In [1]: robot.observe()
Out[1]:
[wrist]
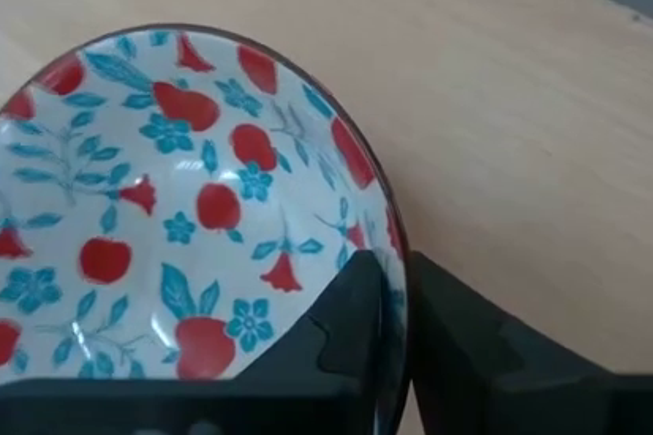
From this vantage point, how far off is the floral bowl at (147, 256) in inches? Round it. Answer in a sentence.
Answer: Relative to the camera, the floral bowl at (147, 256) sits at a depth of 5 inches.
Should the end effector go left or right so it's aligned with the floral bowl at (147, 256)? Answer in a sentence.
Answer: In this image, the floral bowl at (147, 256) sits on the gripper's left.
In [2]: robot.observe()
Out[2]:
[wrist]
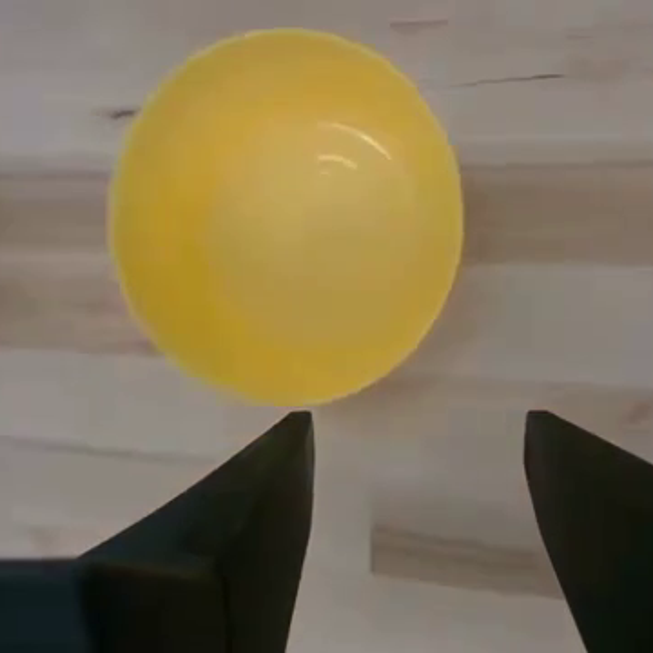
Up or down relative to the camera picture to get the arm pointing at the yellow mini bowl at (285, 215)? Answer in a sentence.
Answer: Aiming the end effector at the yellow mini bowl at (285, 215) requires, in the camera image, a move up.
